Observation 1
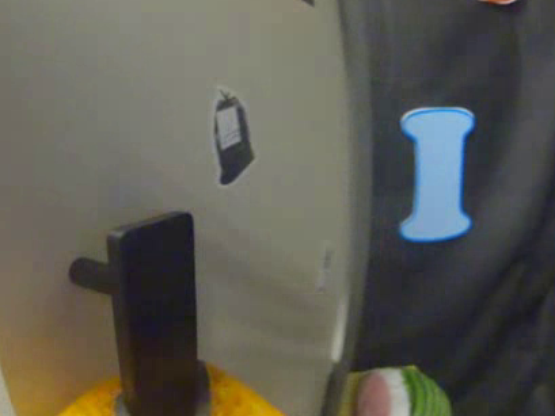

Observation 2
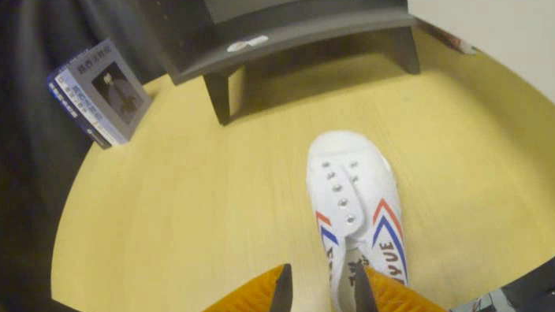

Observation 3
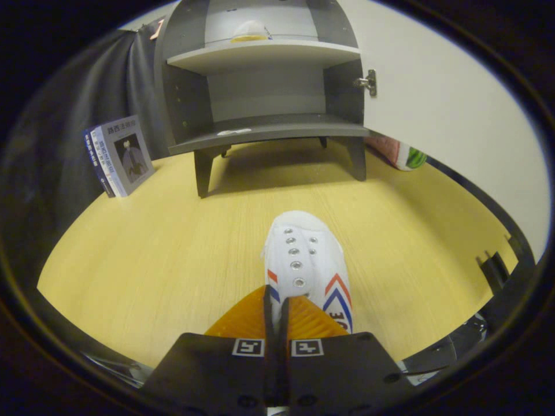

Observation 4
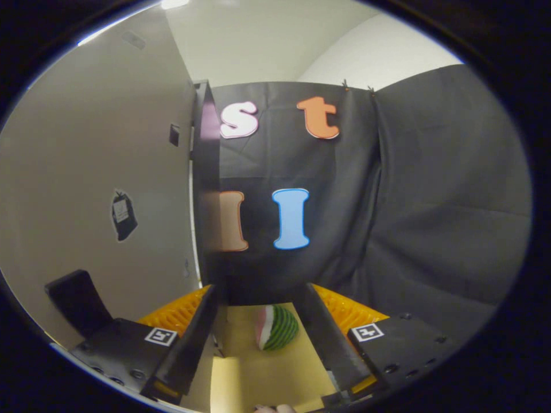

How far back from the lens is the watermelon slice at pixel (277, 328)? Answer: 20.6in.
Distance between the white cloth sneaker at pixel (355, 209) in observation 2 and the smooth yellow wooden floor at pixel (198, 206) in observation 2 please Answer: 8.6in.
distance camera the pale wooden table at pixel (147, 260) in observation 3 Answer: 9.0in.
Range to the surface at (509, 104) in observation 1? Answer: 30.7in.
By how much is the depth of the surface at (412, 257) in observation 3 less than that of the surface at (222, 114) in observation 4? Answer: 20.2in.
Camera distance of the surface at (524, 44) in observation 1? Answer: 28.9in.
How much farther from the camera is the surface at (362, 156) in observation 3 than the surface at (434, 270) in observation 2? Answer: 5.8in.
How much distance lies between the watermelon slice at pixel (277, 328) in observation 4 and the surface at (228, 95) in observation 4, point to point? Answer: 43.7in.
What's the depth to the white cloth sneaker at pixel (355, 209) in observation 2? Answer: 7.7in.
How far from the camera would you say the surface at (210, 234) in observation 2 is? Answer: 11.9in.
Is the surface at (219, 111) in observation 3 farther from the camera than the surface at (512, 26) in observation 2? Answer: Yes.
